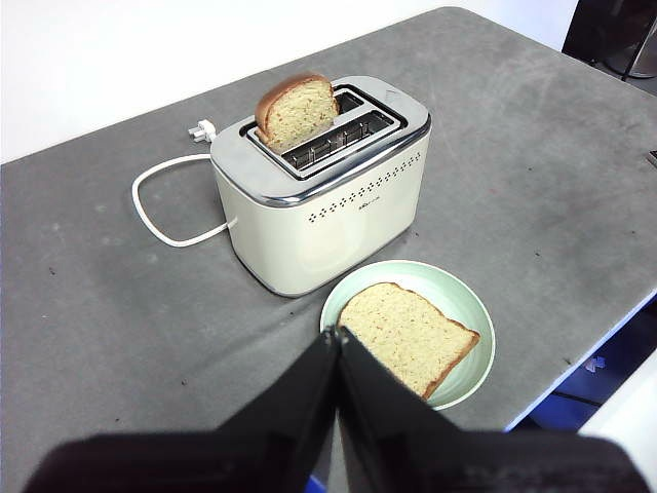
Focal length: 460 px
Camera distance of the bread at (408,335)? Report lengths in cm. 53.8 centimeters
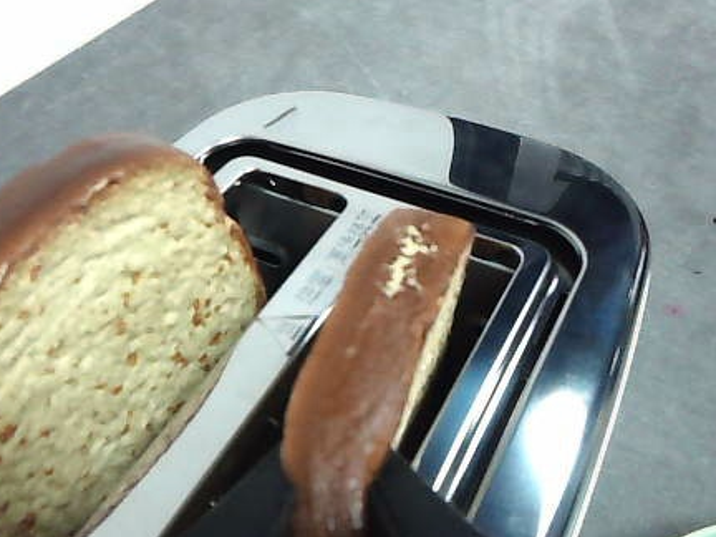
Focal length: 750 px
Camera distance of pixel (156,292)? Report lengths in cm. 17.9 centimeters
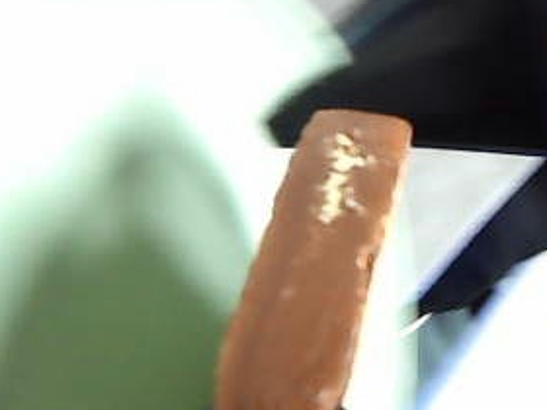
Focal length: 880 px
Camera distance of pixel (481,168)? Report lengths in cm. 55.4 centimeters
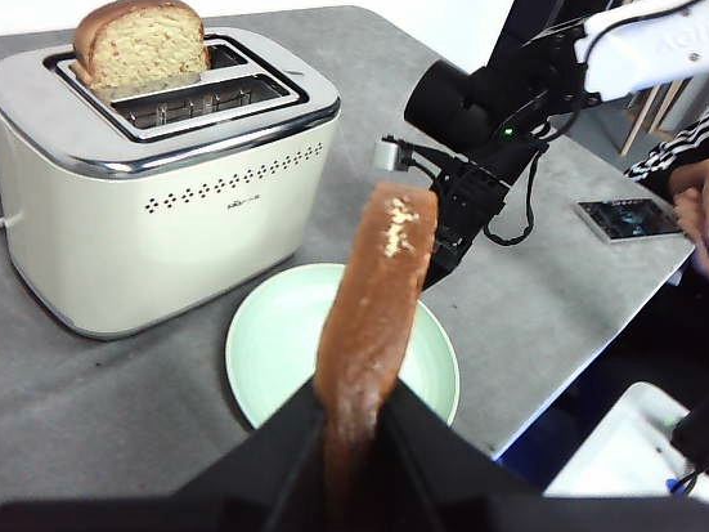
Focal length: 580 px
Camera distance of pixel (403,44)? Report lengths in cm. 110.7 centimeters
